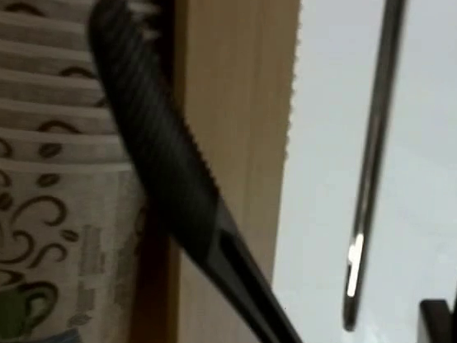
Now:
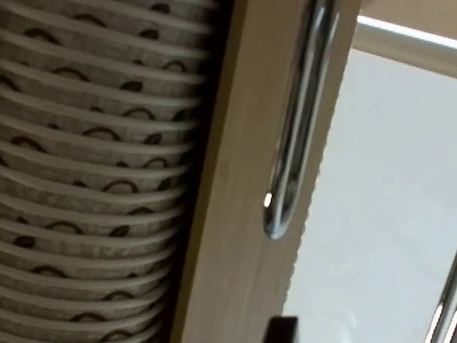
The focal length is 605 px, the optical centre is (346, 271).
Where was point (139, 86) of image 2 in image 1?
out of view
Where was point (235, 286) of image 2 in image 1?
[236, 64]
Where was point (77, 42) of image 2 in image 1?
out of view
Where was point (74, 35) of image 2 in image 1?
out of view
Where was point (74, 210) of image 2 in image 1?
out of view
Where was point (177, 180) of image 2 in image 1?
out of view
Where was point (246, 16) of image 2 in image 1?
out of view
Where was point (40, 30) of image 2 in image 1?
out of view
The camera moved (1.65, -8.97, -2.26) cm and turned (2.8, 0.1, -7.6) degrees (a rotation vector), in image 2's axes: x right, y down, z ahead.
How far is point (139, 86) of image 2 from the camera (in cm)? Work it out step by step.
Match in image 1: out of view, so can't triangulate
Estimated depth ≈ 21.2 cm
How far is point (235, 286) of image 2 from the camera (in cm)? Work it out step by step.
Match in image 1: (236, 64)
Lens distortion: small
Without the rotation = (236, 64) rotated by (-2.8, -0.1, 7.6) degrees = (263, 84)
Disparity in y = 84 - 286 = -202 px
Pixels from centre = 84 - 271 = -187 px
Depth = (focal length * move down - pixels from centre * move ahead) / disparity = (605 * (-8.97) - (-187) * (-2.26)) / (-202) = (-5426.85 - 422.62) / (-202) = -5849.47 / (-202) = 29.0 cm
